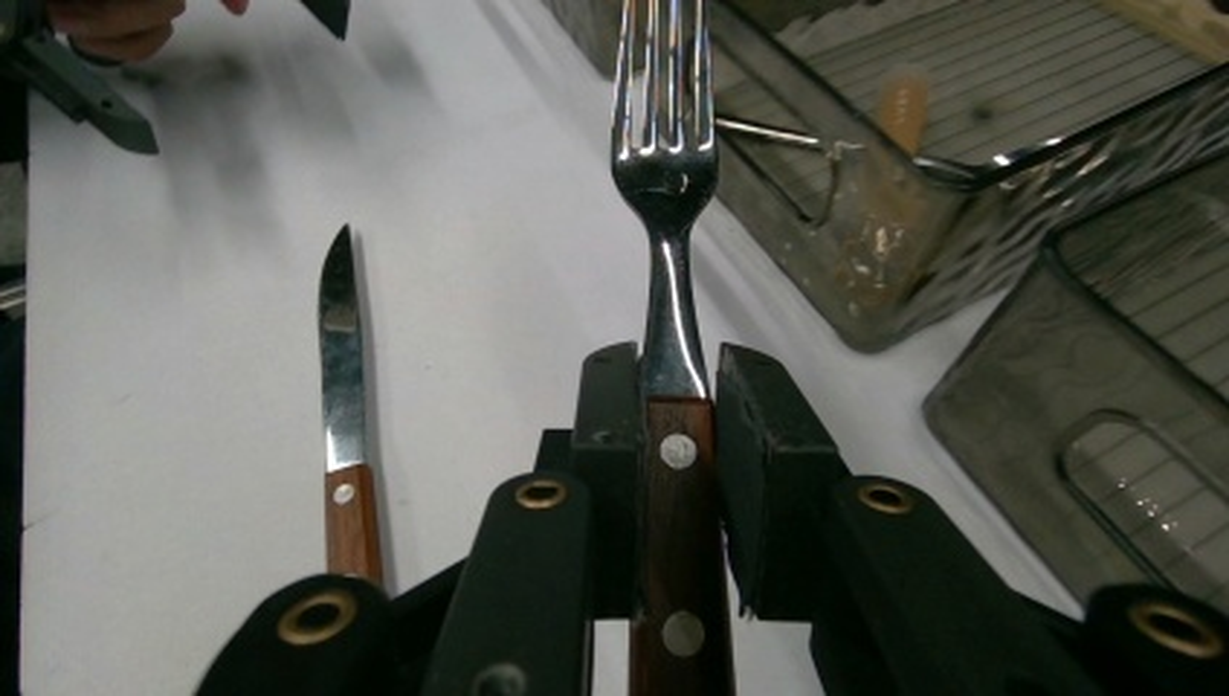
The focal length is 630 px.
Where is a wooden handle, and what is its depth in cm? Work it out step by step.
Position in the image: (352, 523)
Edge pixels: (326, 527), (375, 524)
Apparent size = sqrt((375 - 326)**2 + (527 - 524)**2) = 49 px
True size ~ 1.4 cm
Distance = focal length * true size / apparent size = 630 * 1.4 / 49 = 18.0 cm
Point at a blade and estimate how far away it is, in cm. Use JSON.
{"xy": [340, 294], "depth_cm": 23.4}
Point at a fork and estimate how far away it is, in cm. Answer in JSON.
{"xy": [662, 163], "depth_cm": 11.1}
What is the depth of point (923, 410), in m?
0.198
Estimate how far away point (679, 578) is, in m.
0.078
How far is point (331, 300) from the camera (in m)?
0.233
